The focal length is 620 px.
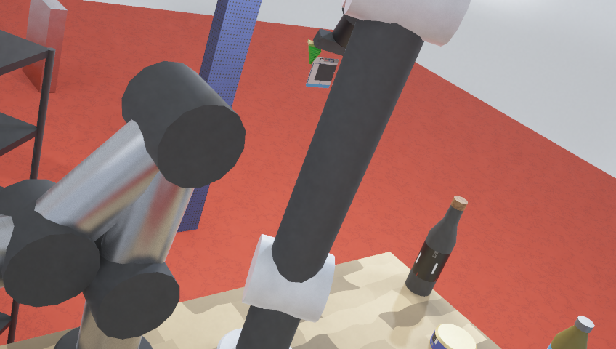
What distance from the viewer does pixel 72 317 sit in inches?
78.12

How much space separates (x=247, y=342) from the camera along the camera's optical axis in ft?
3.073

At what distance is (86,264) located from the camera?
754 millimetres

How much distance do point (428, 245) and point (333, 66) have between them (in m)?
0.430

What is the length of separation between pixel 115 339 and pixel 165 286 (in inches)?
4.30

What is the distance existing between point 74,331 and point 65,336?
0.052ft

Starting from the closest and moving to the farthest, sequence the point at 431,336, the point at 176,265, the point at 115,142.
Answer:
the point at 115,142
the point at 431,336
the point at 176,265

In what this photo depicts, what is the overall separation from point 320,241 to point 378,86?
238mm

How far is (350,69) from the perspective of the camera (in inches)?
27.29

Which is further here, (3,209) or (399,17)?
(3,209)

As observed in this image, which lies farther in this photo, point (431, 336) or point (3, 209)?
point (431, 336)

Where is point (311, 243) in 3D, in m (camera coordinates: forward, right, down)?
(0.824, 0.005, 0.091)

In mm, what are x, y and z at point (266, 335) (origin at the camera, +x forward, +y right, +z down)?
(916, -61, 237)

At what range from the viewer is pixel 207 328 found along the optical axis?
41.44 inches

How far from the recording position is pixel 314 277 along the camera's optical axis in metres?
0.872

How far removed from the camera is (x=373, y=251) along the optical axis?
2.926 meters

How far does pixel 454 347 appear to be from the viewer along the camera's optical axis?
3.812 feet

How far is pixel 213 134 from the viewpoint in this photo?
2.309ft

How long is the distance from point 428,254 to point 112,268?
2.408ft

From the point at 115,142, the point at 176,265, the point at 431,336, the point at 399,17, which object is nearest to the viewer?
the point at 399,17

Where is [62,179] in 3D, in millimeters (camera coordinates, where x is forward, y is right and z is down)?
(743, -294, 7)

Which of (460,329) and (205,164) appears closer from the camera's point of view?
(205,164)

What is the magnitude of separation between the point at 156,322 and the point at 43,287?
15.2 cm
